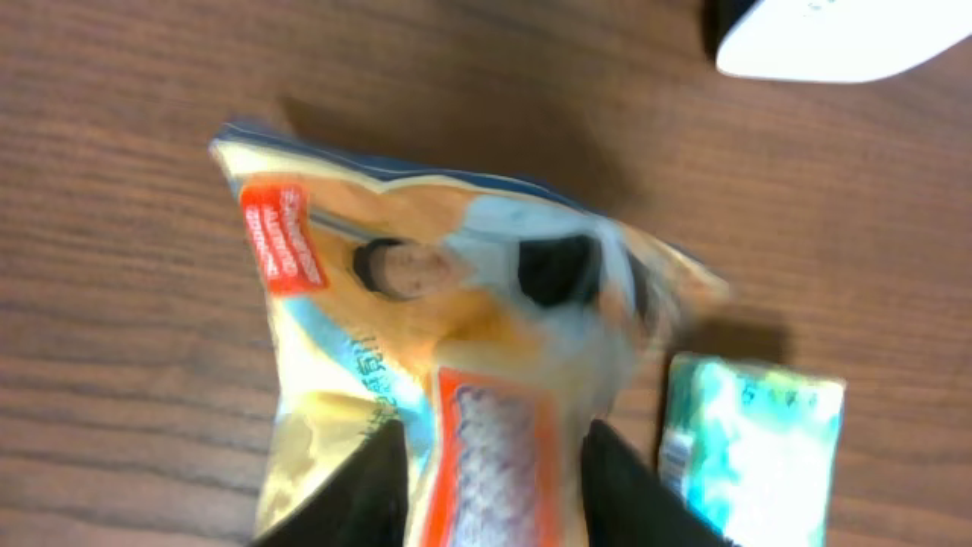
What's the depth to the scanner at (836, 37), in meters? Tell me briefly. Maybe 0.154m.
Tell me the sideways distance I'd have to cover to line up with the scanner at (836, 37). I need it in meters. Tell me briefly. Close to 0.110m right.
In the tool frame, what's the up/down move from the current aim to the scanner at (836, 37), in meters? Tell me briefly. Just 0.072m up.
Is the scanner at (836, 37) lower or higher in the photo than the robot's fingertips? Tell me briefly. In the photo, the scanner at (836, 37) appears higher than the robot's fingertips.
